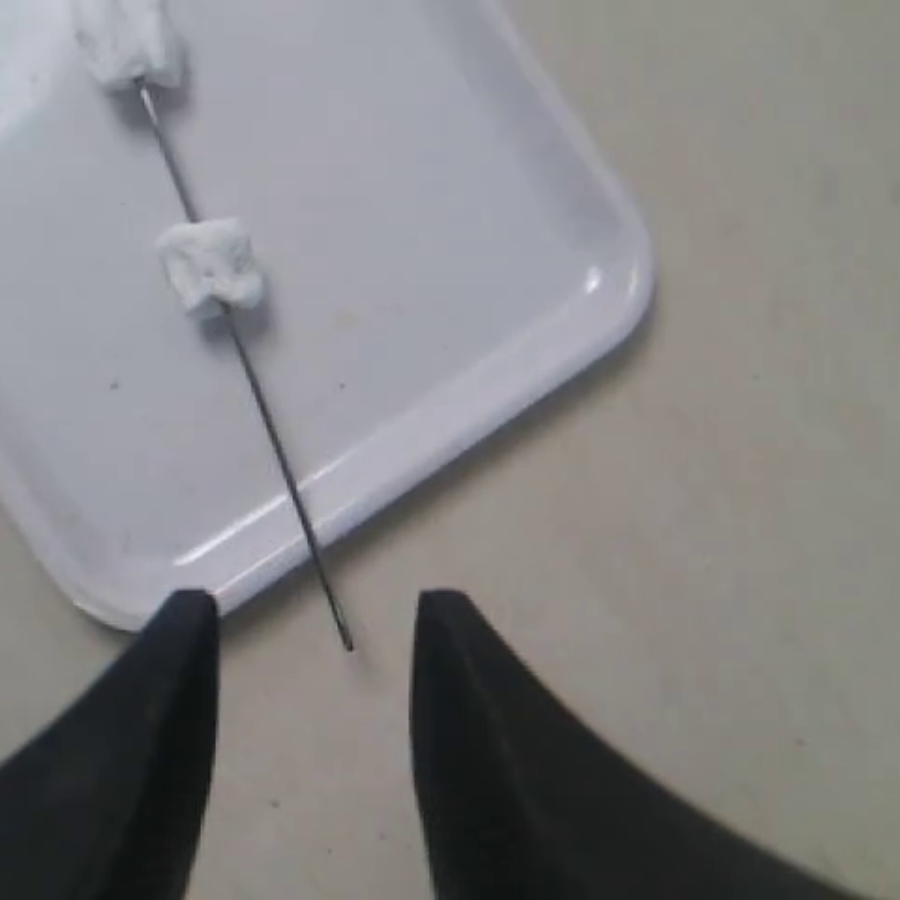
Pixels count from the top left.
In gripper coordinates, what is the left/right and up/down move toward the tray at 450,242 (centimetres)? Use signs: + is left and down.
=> [-4.0, -2.3]
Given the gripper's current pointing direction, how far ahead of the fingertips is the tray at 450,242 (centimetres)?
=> 17.1
